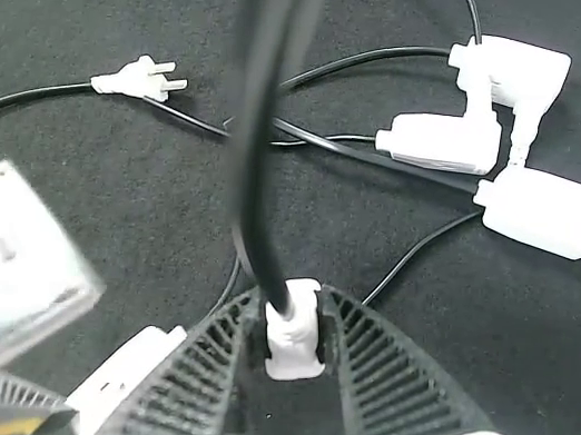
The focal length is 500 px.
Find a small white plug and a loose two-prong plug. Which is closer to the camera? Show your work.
Small white plug: pixel (292, 334), depth: about 12.5 cm
Loose two-prong plug: pixel (135, 81), depth: about 26.9 cm
Comparison: 12.5 < 26.9
Closer: small white plug
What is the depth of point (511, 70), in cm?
24.3
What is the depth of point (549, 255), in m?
0.234
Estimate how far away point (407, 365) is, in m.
0.100
